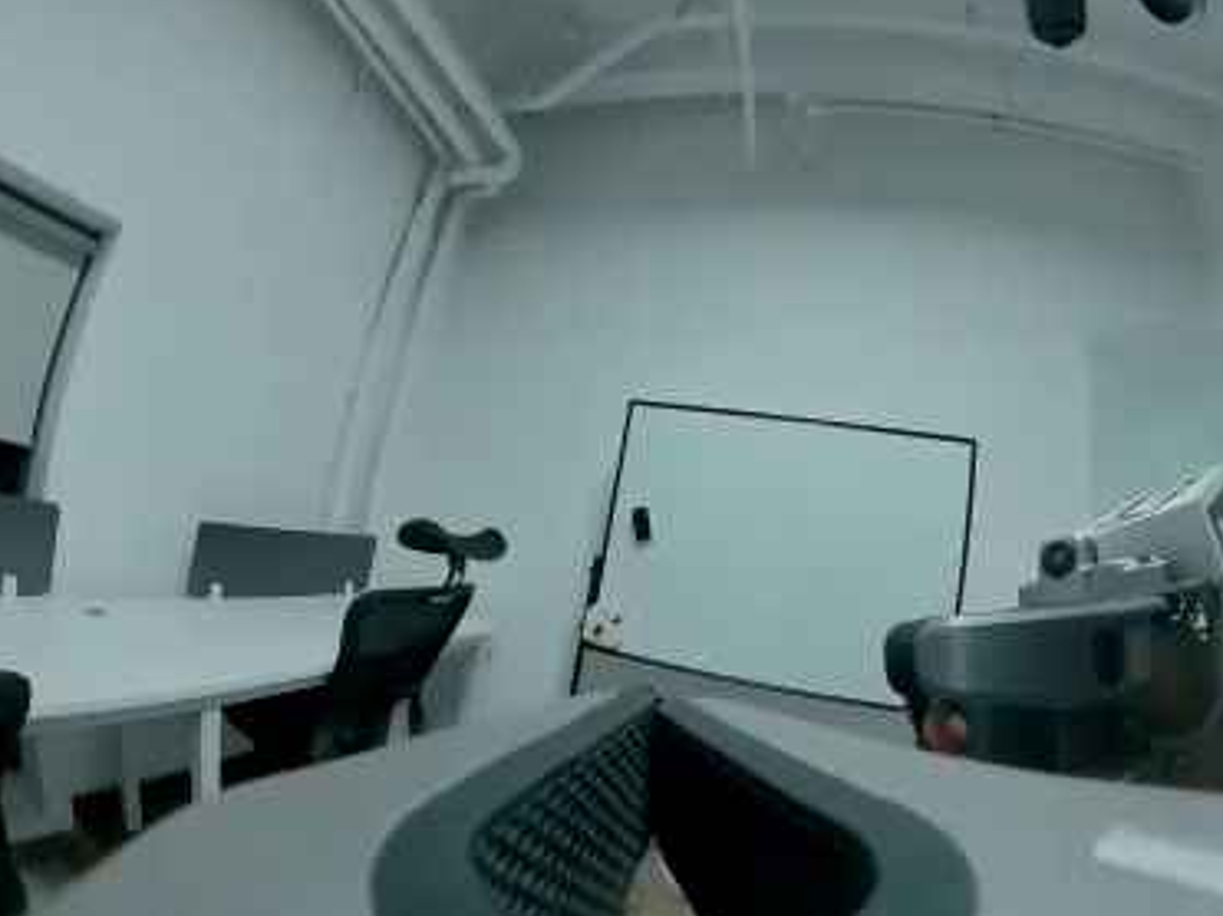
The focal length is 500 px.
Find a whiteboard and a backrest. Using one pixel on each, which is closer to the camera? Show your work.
Whiteboard: at (799, 542), depth ~ 157.0 cm
Backrest: at (397, 634), depth ~ 125.9 cm
Depths: 125.9 < 157.0
Closer to the camera: backrest
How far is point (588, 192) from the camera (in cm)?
233.4
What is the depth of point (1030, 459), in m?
1.657
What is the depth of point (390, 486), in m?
2.107
